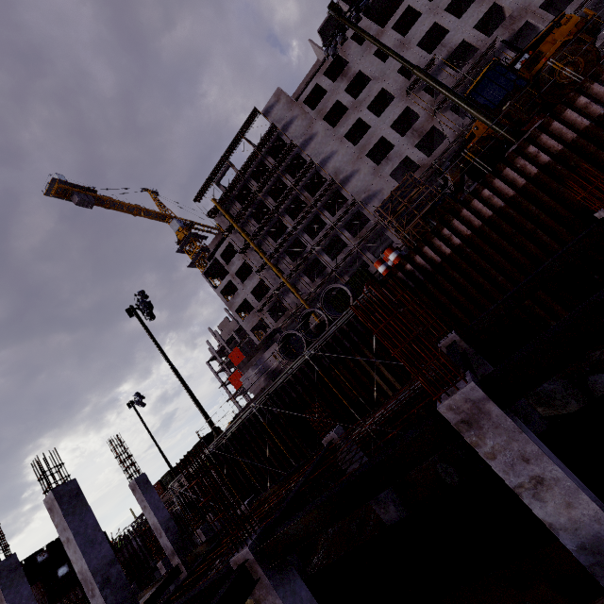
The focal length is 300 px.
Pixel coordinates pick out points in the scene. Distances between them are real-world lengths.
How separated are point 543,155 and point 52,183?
196ft

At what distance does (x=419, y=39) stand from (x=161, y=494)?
73885 mm

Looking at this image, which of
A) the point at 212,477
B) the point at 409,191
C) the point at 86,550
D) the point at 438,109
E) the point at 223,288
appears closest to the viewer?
the point at 212,477

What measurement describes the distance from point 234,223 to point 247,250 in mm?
4346

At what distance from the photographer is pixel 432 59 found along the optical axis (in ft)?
107

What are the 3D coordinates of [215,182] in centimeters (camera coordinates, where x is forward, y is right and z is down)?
(4678, -1338, -1849)

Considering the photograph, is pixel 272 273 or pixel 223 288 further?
pixel 223 288

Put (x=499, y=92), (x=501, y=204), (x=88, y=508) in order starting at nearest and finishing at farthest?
(x=88, y=508) → (x=501, y=204) → (x=499, y=92)

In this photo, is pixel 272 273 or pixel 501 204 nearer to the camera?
pixel 501 204

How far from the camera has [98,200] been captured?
52656 mm

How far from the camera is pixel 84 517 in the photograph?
824 centimetres

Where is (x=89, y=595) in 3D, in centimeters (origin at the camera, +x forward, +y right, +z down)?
(763, -538, 741)

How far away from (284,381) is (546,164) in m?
14.3

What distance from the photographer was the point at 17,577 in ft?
32.7

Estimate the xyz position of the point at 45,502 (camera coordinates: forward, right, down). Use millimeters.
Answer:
(8312, -7053, 5520)

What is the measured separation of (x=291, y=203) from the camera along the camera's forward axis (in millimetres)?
41844

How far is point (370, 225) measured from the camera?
37.3 meters

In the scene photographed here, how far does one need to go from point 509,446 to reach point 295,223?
37.9 m

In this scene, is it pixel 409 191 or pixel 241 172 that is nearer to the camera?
pixel 409 191

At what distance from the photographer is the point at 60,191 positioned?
156ft

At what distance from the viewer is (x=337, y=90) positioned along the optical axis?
3838 centimetres

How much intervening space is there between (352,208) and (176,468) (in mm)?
50212

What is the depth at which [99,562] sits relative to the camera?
782 centimetres
